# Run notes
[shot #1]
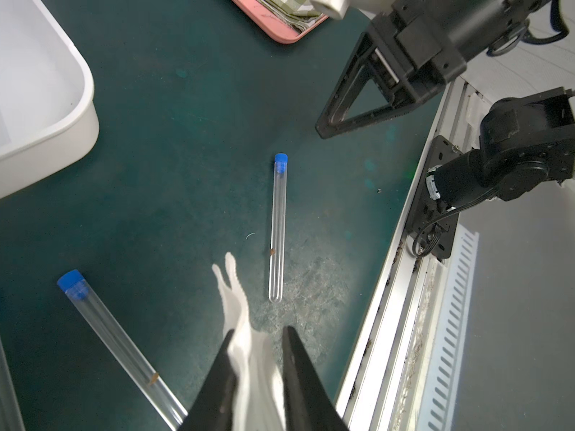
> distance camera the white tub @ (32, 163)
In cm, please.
Approx. 17 centimeters
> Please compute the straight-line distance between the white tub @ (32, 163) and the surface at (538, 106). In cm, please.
Approx. 47 centimeters
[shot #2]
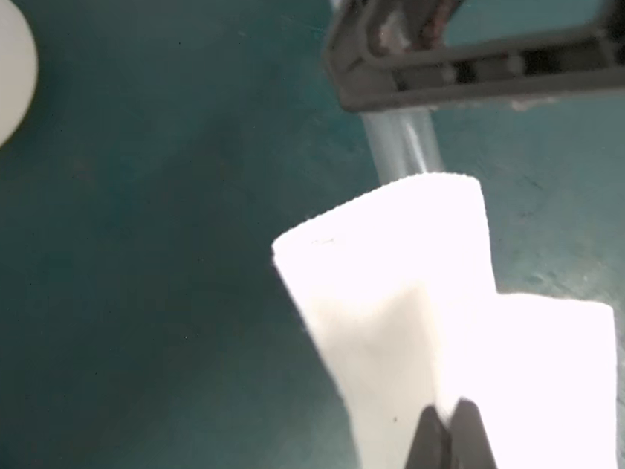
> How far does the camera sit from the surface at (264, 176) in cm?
Approx. 22 centimeters
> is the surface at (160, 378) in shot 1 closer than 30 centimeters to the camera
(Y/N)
Y
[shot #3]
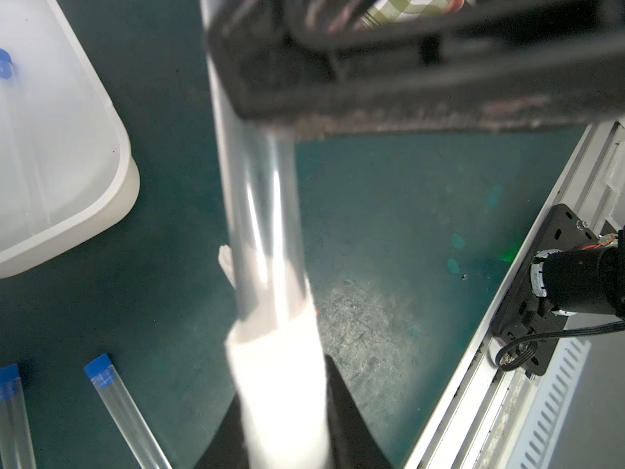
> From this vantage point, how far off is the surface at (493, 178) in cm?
Approx. 35 centimeters
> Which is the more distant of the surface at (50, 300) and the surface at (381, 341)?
The surface at (381, 341)
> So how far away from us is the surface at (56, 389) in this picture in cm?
Approx. 18 centimeters
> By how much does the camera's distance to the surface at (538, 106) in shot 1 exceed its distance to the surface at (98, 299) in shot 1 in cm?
Approx. 9 centimeters
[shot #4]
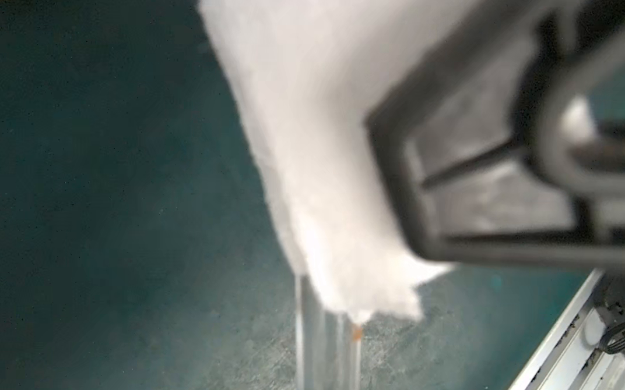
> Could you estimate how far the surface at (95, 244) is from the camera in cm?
Approx. 19 centimeters
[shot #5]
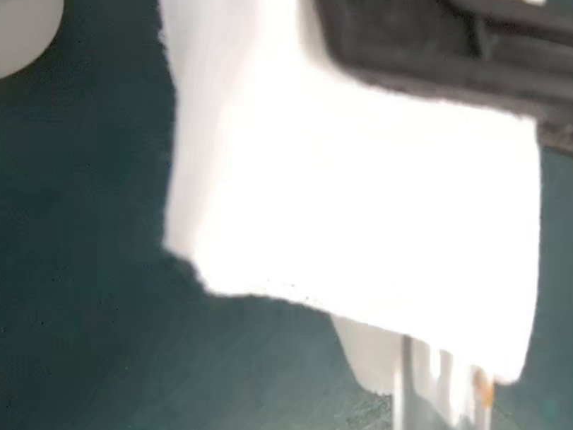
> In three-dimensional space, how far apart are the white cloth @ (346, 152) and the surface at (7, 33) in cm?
Approx. 17 centimeters
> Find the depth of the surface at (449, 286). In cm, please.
Approx. 6 centimeters
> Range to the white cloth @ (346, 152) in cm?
Approx. 6 centimeters
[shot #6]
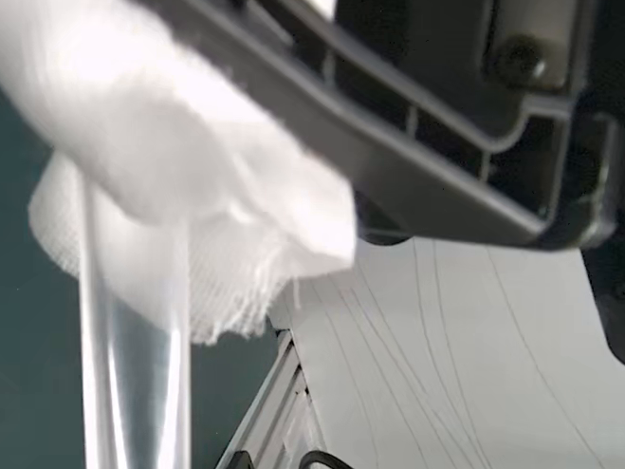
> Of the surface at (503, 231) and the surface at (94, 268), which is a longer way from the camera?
The surface at (503, 231)
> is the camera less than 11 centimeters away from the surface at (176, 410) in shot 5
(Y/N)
N
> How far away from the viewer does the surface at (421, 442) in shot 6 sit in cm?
Approx. 76 centimeters
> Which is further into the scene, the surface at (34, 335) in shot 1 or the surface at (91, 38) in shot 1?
The surface at (91, 38) in shot 1
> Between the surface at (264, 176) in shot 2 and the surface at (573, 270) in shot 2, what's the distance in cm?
Approx. 14 centimeters
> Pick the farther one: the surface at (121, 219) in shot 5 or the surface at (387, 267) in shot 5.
The surface at (121, 219) in shot 5
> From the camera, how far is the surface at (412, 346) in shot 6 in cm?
Approx. 72 centimeters
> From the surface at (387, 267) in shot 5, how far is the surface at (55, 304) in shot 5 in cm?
Approx. 18 centimeters
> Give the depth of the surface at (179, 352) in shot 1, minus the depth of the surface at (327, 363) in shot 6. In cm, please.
-54 centimeters
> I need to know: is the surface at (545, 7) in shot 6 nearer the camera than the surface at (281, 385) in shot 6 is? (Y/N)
Y
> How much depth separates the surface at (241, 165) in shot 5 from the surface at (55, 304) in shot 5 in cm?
Approx. 15 centimeters
